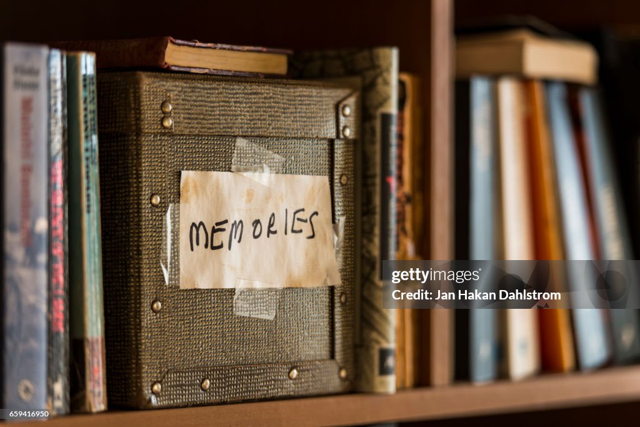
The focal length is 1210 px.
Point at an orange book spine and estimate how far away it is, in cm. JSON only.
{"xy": [545, 229], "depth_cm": 77.0}
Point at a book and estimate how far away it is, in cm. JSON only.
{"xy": [57, 239], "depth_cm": 58.5}
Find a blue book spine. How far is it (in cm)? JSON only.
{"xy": [484, 220], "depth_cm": 74.7}
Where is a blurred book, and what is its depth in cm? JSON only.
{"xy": [408, 221], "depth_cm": 70.7}
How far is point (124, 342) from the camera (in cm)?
61.2
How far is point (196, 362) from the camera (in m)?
0.62
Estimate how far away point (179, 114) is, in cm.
61.7
